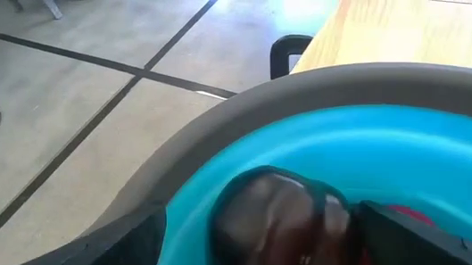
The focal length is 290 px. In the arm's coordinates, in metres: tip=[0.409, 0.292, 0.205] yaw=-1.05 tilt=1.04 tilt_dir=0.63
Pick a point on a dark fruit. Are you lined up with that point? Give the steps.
Dark fruit: at (279, 236)
Spot straight below the gripper: (267, 214)
Offset right in the image ≈ 0.004 m
Offset up in the image ≈ -0.013 m
Image right, in the arm's axes = (cos(yaw), sin(yaw)) = (cos(-1.05), sin(-1.05)) = (0.498, -0.867)
Image up, in the arm's axes = (-sin(yaw), cos(yaw)) = (0.867, 0.498)
Move = offset right * image right + offset up * image up = 0.004 * (0.498, -0.867) + (-0.013) * (0.867, 0.498) = (-0.009, -0.010) m
Target = tip + move = (0.409, 0.292) + (-0.009, -0.010) = (0.400, 0.282) m
Length of the move = sqrt((-0.009)^2 + (-0.010)^2) = 0.013 m
Lined up (within 0.02 m)? 0.013 < 0.02, so yes
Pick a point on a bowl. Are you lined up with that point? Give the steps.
Bowl: at (453, 161)
Spot straight below the gripper: (267, 214)
Offset right in the image ≈ 0.074 m
Offset up in the image ≈ 0.016 m
Image right, in the arm's axes = (cos(yaw), sin(yaw)) = (cos(-1.05), sin(-1.05)) = (0.498, -0.867)
Image up, in the arm's axes = (-sin(yaw), cos(yaw)) = (0.867, 0.498)
Move = offset right * image right + offset up * image up = 0.074 * (0.498, -0.867) + 0.016 * (0.867, 0.498) = (0.051, -0.056) m
Target = tip + move = (0.409, 0.292) + (0.051, -0.056) = (0.460, 0.236) m
Length of the move = sqrt(0.051^2 + (-0.056)^2) = 0.076 m
Lined up (within 0.02 m)? 0.076 >= 0.02, so no
